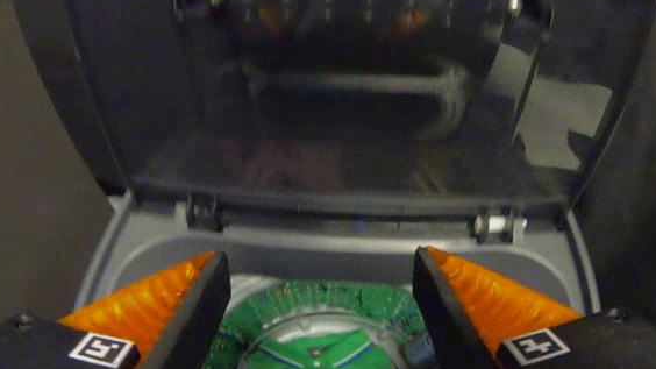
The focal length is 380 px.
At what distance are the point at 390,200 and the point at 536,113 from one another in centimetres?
12.5

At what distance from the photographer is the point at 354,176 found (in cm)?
26.4

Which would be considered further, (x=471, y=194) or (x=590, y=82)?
(x=471, y=194)

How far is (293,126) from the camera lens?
0.237 m

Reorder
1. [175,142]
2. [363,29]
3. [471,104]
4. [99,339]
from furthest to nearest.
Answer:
[175,142] → [471,104] → [363,29] → [99,339]

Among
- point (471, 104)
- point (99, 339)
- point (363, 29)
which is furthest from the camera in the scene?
point (471, 104)

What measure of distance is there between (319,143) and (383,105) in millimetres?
52

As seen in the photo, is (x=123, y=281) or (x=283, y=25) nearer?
(x=283, y=25)

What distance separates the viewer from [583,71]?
0.633ft

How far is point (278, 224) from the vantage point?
29.8 centimetres

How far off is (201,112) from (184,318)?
6.69 inches

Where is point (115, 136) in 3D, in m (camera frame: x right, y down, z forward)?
(-0.164, -0.035, 0.261)

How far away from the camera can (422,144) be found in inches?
9.46

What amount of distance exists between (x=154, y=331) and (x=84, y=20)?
21.5 centimetres

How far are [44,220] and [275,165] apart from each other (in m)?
0.193

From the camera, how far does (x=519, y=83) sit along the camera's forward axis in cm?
20.3

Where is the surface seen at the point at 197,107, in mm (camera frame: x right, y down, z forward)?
(-85, -55, 233)

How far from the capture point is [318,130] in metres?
0.239

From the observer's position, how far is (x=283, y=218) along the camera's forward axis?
0.298m

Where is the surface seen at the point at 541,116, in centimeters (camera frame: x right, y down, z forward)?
(14.1, -4.4, 22.0)

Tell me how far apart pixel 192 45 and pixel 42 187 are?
178 mm

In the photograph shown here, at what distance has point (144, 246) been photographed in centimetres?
28.0

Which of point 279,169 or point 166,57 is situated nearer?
point 166,57
